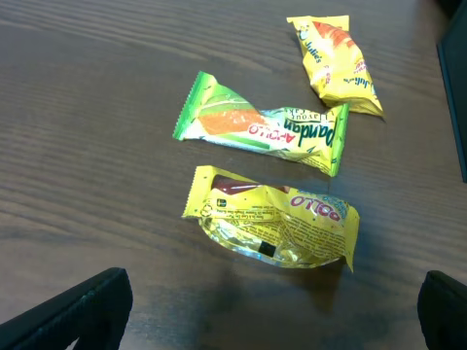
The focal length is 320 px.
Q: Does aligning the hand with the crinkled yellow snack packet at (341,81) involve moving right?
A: yes
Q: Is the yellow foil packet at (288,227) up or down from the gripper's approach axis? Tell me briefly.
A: Shift down.
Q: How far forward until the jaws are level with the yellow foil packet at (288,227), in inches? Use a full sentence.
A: For the fingertips to be even with the yellow foil packet at (288,227), the arm must advance 3.2 in.
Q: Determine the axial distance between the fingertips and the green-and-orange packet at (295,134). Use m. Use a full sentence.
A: The approach depth from the fingertips to the green-and-orange packet at (295,134) is about 0.143 m.
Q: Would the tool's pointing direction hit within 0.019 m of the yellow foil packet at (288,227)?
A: no
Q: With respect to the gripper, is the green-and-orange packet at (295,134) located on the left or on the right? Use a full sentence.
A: Relative to my fingers, the green-and-orange packet at (295,134) is on my right.
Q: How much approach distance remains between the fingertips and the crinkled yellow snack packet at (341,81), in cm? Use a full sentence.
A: In the pointing direction, the distance still to close between the jaws and the crinkled yellow snack packet at (341,81) is 19.2 cm.
